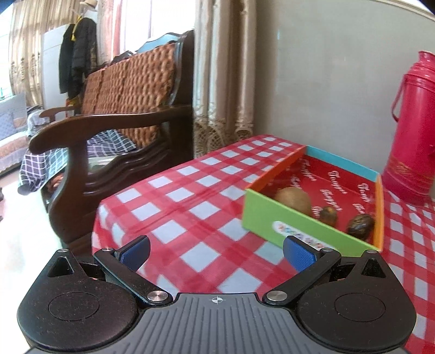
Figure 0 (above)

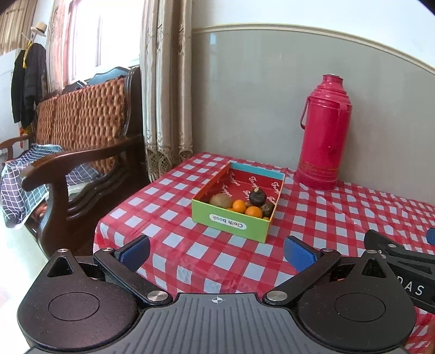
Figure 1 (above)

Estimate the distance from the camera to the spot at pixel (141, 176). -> ~92 cm.
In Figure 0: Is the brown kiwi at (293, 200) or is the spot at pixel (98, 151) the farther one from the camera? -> The spot at pixel (98, 151).
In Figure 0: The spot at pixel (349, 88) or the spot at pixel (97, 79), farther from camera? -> The spot at pixel (97, 79).
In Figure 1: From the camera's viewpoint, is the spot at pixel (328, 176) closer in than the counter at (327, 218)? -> No.
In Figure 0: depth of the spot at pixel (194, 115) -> ~66 cm.
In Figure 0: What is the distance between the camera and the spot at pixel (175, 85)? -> ~69 cm.
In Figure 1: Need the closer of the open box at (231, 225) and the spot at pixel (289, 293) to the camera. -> The spot at pixel (289, 293).
